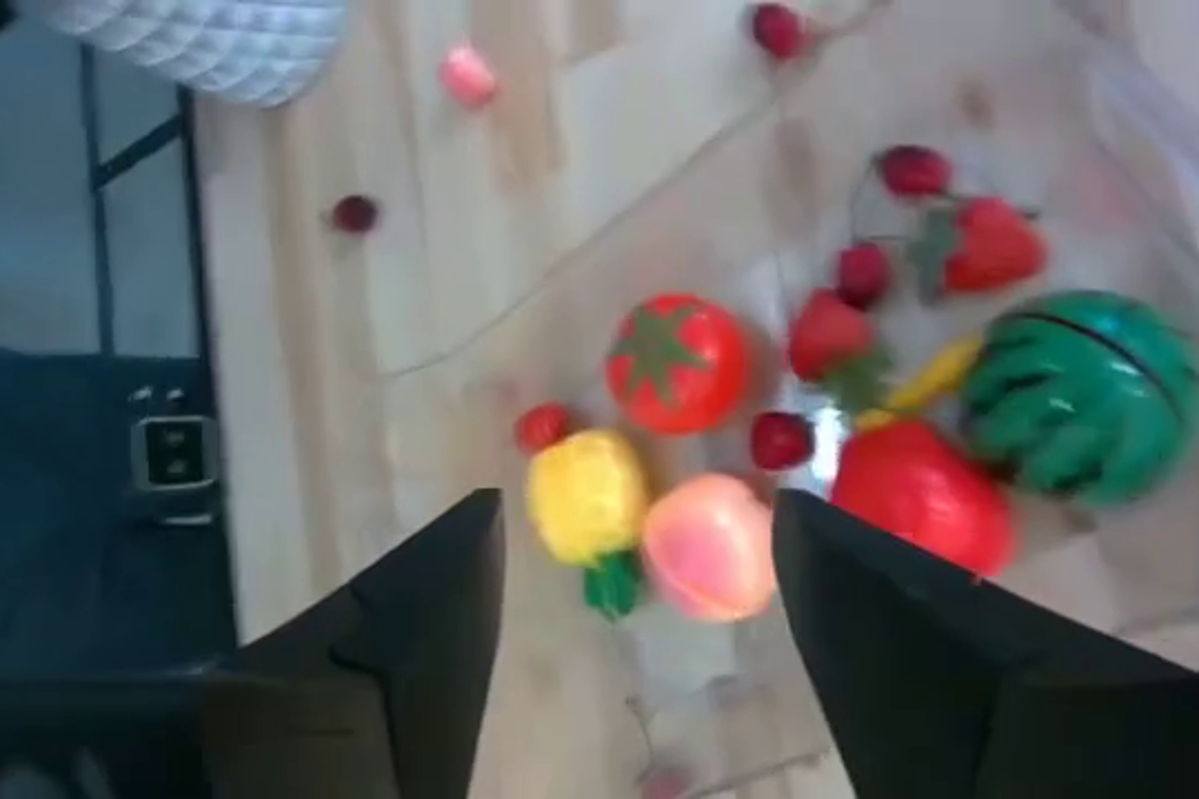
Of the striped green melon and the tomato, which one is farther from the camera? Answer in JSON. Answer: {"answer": "tomato"}
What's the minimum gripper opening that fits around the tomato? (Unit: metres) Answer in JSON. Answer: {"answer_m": 0.051}
